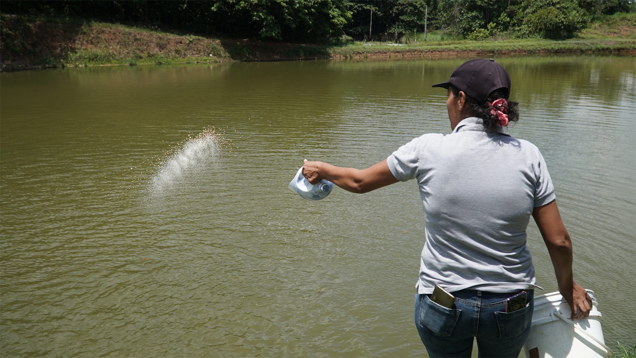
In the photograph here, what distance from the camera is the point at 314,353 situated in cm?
324

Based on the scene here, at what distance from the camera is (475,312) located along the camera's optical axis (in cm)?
171

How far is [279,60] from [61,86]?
18.6m

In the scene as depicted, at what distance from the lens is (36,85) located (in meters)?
16.6

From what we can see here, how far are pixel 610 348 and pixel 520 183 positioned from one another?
2.40 m

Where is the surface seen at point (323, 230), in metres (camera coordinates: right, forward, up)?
(0.07, 5.15, -0.58)

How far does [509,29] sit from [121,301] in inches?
2132

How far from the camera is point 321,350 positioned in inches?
128

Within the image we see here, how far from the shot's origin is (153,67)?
25391 millimetres

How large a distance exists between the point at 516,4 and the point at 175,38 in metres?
41.3

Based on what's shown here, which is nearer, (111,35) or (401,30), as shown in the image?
(111,35)

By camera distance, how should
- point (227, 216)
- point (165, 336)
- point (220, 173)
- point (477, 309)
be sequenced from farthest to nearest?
point (220, 173) > point (227, 216) > point (165, 336) > point (477, 309)

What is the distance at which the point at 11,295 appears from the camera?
3.96 metres

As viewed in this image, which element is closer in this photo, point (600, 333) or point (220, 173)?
point (600, 333)

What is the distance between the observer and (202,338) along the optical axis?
340 cm

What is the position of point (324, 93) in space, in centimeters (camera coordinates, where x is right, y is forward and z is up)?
(23, 1536, 287)

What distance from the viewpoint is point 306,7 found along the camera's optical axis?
36312 mm

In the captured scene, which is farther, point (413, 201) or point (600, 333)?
point (413, 201)

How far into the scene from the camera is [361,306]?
374 centimetres

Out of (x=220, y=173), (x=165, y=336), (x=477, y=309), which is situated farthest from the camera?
(x=220, y=173)

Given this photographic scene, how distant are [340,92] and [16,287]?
12.8 metres

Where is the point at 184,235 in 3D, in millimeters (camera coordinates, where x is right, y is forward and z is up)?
(-1455, 5016, -618)

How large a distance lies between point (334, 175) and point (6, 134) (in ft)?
31.4
